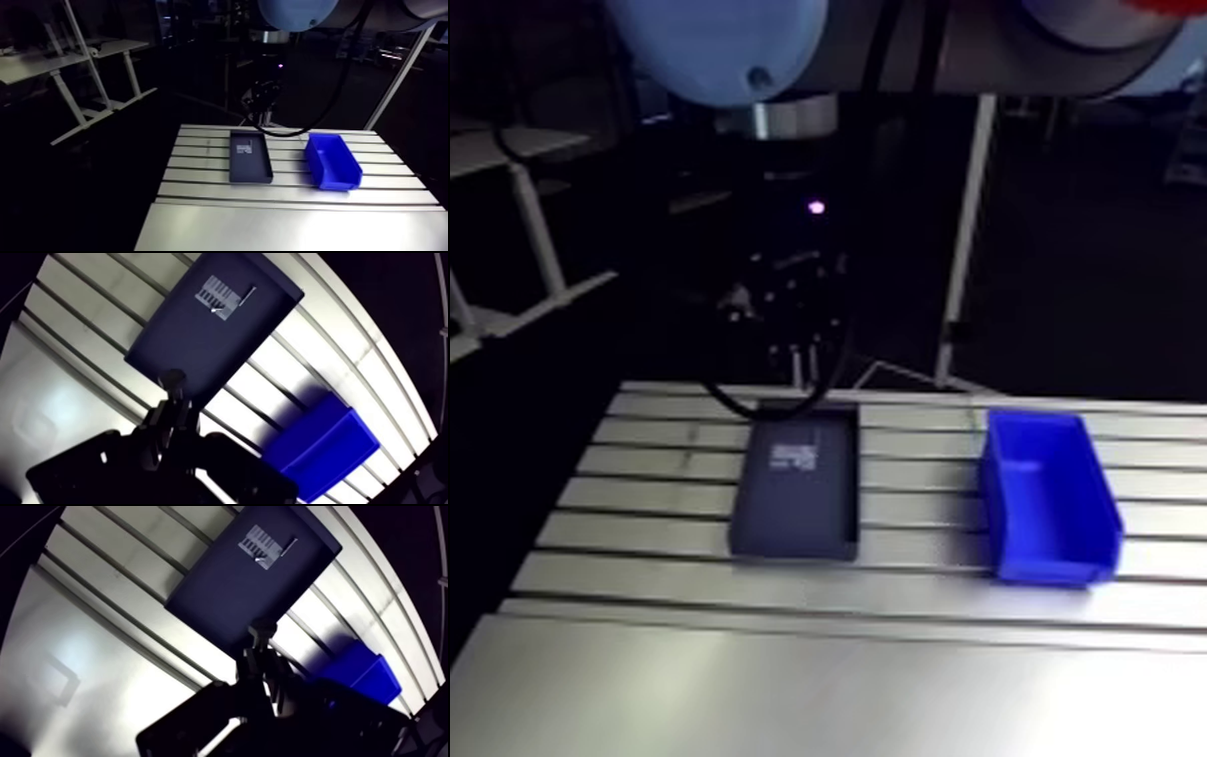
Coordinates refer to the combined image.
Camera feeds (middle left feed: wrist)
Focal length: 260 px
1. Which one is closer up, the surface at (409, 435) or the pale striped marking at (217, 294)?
The pale striped marking at (217, 294).
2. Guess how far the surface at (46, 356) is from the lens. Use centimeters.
32.2 centimeters.
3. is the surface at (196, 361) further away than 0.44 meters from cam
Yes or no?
No.
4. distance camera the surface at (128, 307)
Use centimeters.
31.8 centimeters.
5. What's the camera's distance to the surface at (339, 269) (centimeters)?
105.2 centimeters.
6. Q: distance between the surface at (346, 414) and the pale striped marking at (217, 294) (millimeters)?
226 millimeters.
